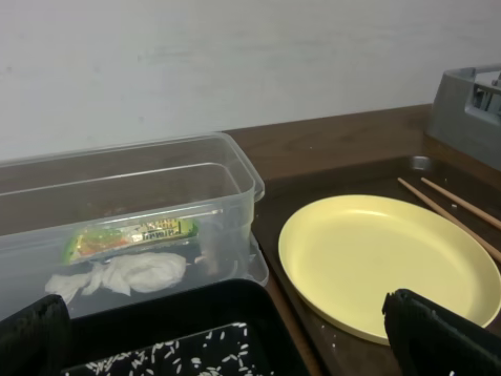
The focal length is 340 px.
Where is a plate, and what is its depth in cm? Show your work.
Pixel: (367, 246)
Edge pixels: (292, 283), (482, 248)
Size in pixels = sqrt((482 - 292)^2 + (283 - 248)^2) = 193 px
Actual size: about 17.6 cm
Depth = focal length * actual size / size in pixels = 340 * 17.6 / 193 = 31.0 cm
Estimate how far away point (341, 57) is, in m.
0.608
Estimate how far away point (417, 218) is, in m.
0.356
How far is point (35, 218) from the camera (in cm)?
35.0
